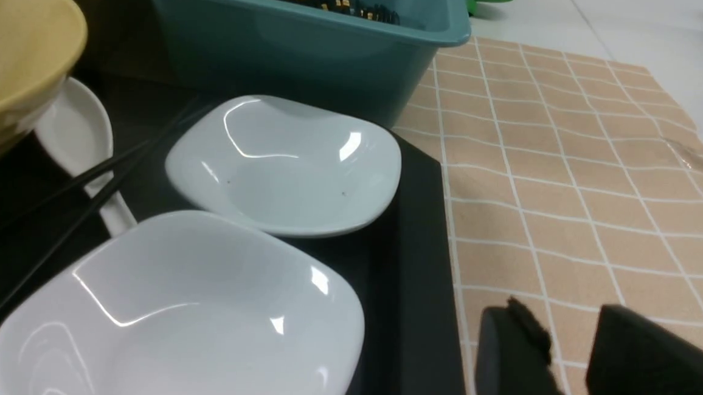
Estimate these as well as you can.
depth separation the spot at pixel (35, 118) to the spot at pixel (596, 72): 384 millimeters
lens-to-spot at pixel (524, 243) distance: 367 millimeters
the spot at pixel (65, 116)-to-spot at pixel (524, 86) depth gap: 208 millimeters
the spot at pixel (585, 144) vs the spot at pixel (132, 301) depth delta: 240 millimeters
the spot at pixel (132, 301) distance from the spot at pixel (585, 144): 402 millimeters
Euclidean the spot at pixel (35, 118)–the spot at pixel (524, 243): 290 millimeters
